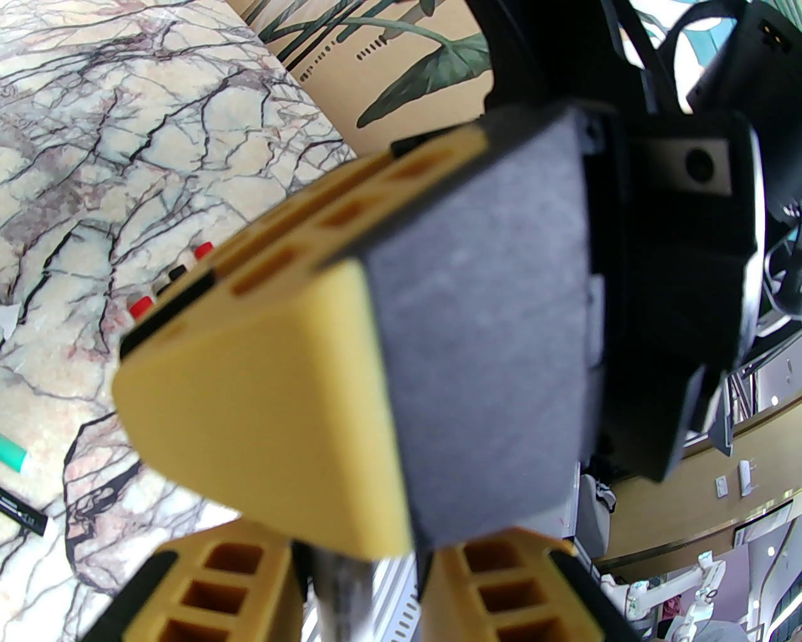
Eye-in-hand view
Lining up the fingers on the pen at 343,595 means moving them 0.1 centimetres to the left and 0.7 centimetres down.
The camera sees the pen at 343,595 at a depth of 7.5 centimetres.
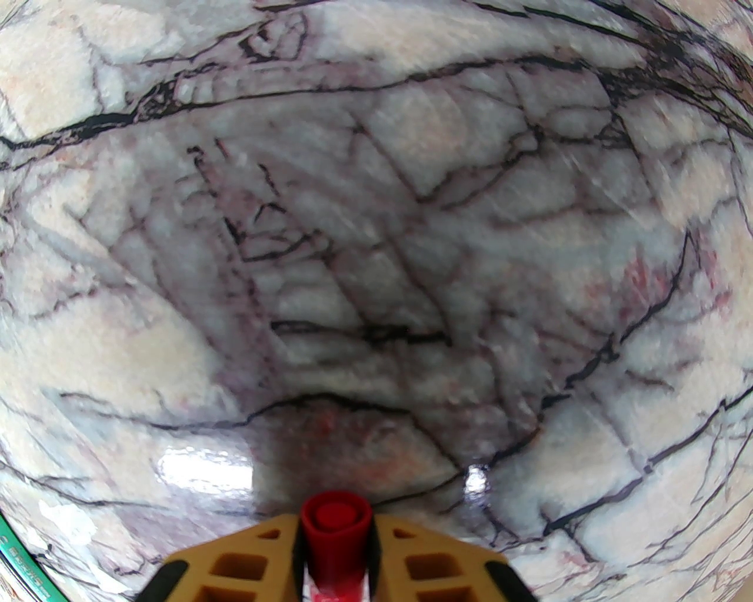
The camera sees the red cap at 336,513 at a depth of 8.4 centimetres.
